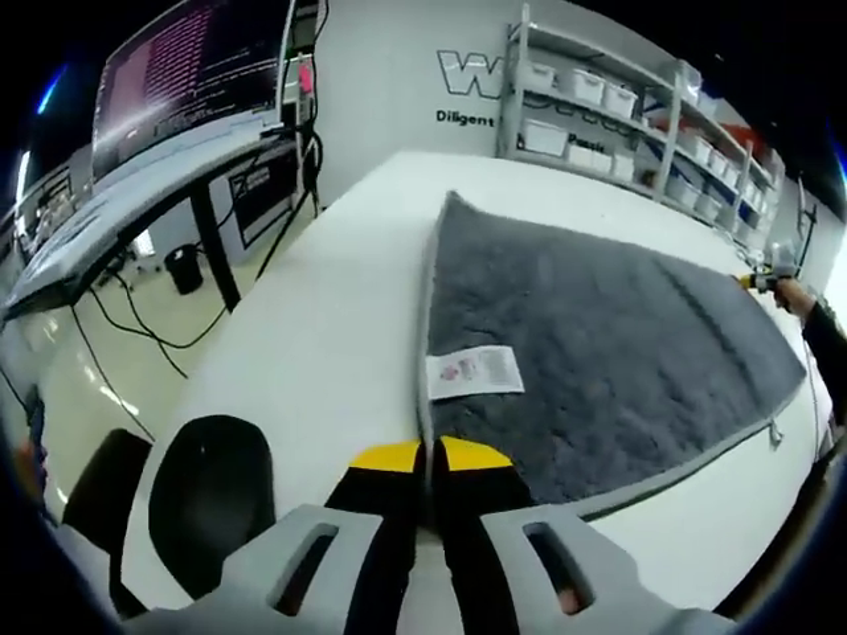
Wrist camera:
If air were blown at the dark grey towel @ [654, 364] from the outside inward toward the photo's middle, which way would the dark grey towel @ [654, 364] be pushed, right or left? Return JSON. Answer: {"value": "left"}
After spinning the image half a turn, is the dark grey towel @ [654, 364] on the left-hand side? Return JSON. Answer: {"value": "yes"}
